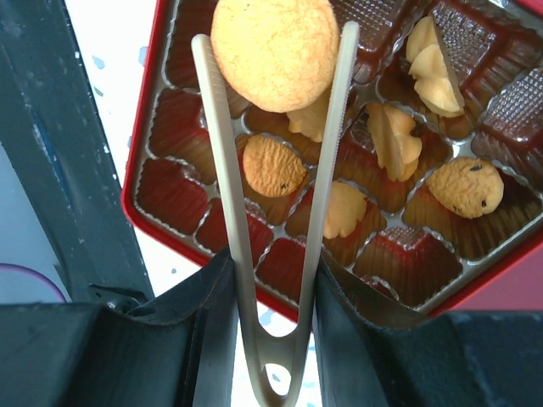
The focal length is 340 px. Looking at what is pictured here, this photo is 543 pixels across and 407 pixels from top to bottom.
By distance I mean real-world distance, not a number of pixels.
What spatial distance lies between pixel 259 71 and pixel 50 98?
0.733 feet

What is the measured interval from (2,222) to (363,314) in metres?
0.425

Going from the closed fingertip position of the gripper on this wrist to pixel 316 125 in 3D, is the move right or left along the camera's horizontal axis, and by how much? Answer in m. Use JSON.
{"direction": "right", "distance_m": 0.019}

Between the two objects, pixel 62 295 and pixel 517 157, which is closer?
pixel 517 157

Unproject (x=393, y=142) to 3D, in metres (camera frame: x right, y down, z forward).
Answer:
(0.052, -0.030, 0.151)

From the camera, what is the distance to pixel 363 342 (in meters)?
0.060

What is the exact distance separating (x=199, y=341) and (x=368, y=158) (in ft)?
0.455

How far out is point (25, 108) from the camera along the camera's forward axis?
26.1 centimetres

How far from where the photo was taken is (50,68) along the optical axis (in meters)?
0.235

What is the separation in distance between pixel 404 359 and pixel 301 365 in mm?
88

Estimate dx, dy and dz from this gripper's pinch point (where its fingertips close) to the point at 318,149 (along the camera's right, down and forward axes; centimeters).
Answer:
(2.1, -4.6, 1.2)

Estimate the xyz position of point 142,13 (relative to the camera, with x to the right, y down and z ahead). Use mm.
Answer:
(-81, -116, 197)

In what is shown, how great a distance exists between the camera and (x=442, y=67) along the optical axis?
0.126 metres

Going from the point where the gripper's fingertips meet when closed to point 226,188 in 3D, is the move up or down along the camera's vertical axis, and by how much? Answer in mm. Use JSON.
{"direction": "up", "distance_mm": 25}

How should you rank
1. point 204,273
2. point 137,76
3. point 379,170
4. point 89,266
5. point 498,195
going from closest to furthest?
1. point 204,273
2. point 498,195
3. point 379,170
4. point 137,76
5. point 89,266

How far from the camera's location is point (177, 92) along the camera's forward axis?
0.563 ft

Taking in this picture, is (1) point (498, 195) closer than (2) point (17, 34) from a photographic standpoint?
Yes

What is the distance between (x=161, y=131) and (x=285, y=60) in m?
0.103

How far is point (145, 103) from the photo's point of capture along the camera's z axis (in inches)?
6.47

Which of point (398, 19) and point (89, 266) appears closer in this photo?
point (398, 19)

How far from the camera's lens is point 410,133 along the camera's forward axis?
0.484 feet

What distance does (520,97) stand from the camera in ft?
0.510

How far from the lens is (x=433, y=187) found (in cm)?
16.7

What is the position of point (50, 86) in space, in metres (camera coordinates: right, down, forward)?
(-0.168, -0.091, 0.243)

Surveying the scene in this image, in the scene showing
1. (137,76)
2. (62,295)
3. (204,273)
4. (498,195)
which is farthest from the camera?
(62,295)

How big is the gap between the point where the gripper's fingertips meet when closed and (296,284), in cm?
6.6

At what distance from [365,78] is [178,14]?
8.7 cm
